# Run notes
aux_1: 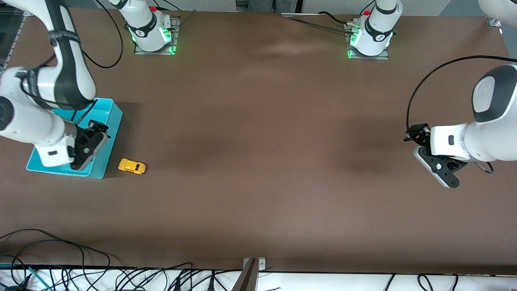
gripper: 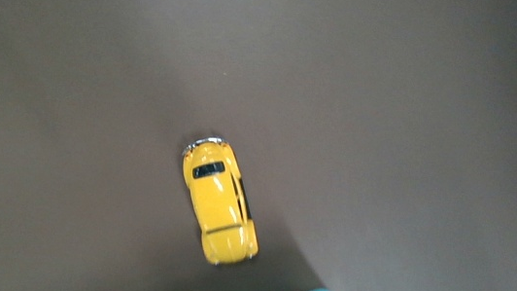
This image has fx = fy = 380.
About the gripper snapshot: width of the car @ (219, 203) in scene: 1.8 inches
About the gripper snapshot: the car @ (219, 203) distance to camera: 12.3 inches
